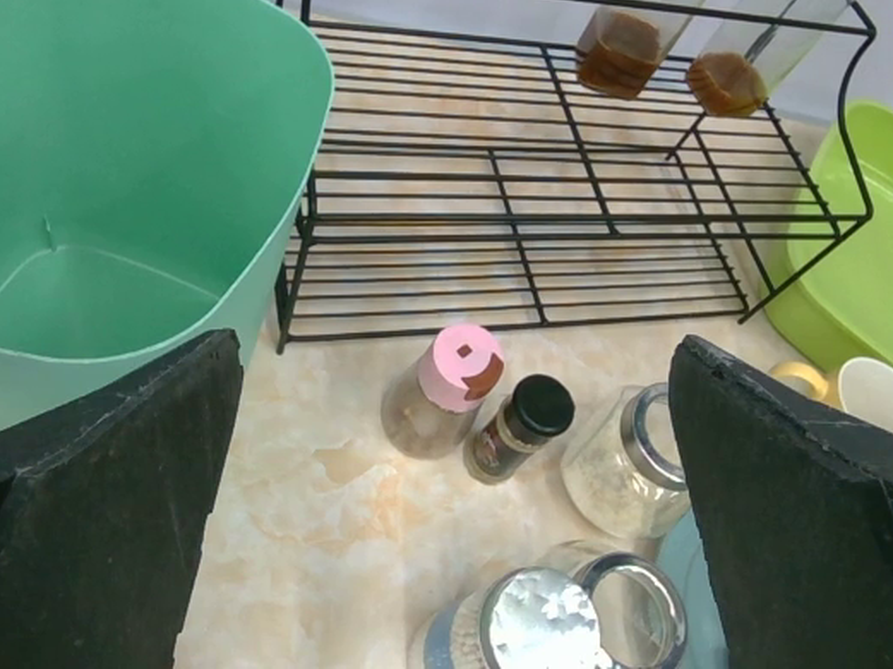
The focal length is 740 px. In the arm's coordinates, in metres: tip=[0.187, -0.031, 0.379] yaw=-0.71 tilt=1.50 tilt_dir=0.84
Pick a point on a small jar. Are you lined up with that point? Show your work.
Small jar: at (624, 479)
Going straight down, the gripper lands at: (269, 641)
Error right in the image ≈ 0.201 m
Error up in the image ≈ 0.090 m
Image right, in the arm's axes = (cos(yaw), sin(yaw)) = (cos(-0.71), sin(-0.71)) = (0.758, -0.652)
Image up, in the arm's axes = (-sin(yaw), cos(yaw)) = (0.652, 0.758)
Move = error right * image right + error up * image up = 0.201 * (0.758, -0.652) + 0.090 * (0.652, 0.758) = (0.211, -0.063) m
New position = tip + move = (0.187, -0.031) + (0.211, -0.063) = (0.398, -0.094) m
Length of the move = sqrt(0.211^2 + (-0.063)^2) = 0.220 m
Lined up (within 0.02 m)? 0.220 >= 0.02, so no
